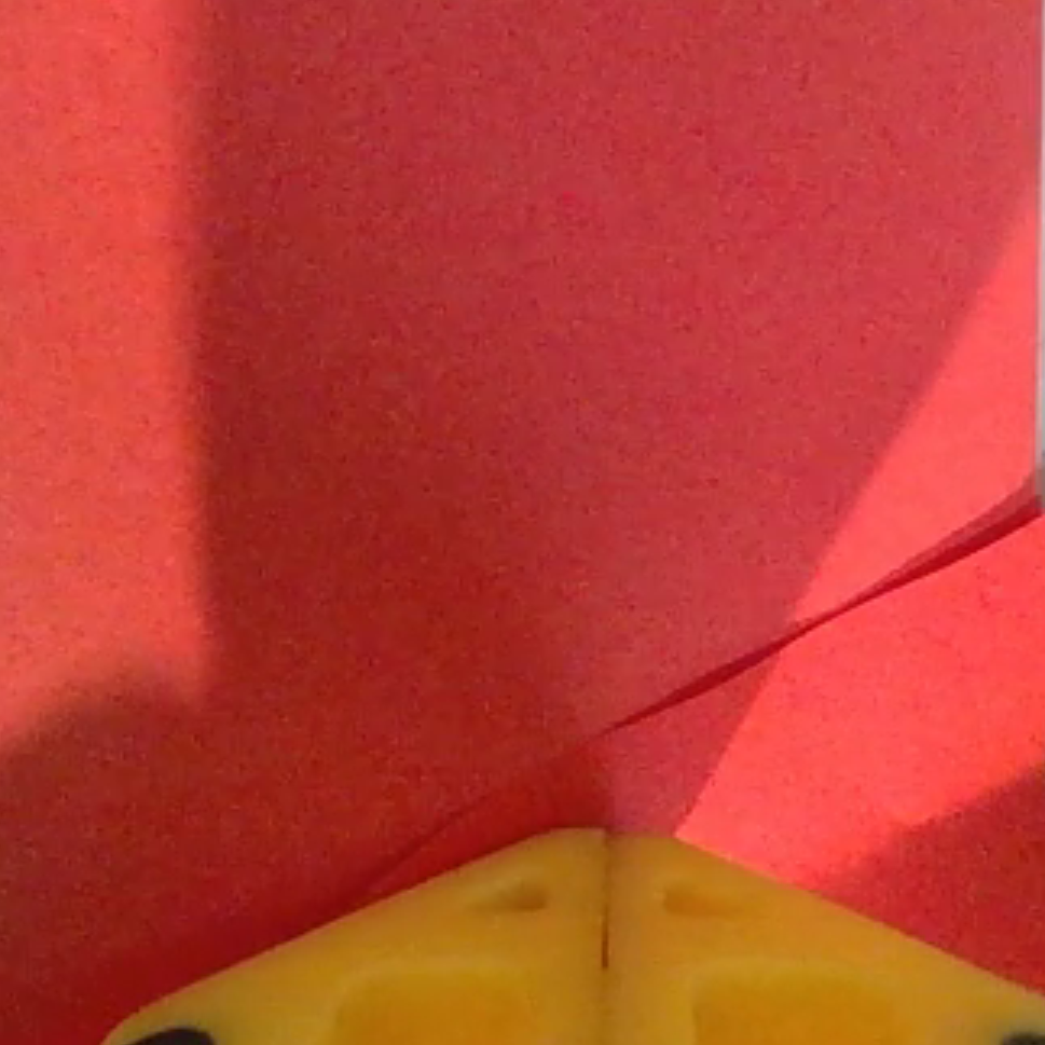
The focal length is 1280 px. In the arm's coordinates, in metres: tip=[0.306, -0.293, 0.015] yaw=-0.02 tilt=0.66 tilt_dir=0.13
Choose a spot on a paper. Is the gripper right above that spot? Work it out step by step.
Paper: pixel (389, 198)
Spot straight below the gripper: (596, 891)
Error right in the image ≈ -0.015 m
Error up in the image ≈ 0.053 m
Image right, in the arm's axes = (cos(yaw), sin(yaw)) = (cos(-0.02), sin(-0.02)) = (1.000, -0.020)
Image up, in the arm's axes = (-sin(yaw), cos(yaw)) = (0.020, 1.000)
Move = error right × image right + error up × image up = -0.015 × (1.000, -0.020) + 0.053 × (0.020, 1.000) = (-0.014, 0.053) m
Goal = tip + move = (0.306, -0.293) + (-0.014, 0.053) = (0.292, -0.240) m
Distance to move = √((-0.014)² + 0.053²) = 0.055 m
Lined up (within 0.02 m)? 0.055 ≥ 0.02, so no
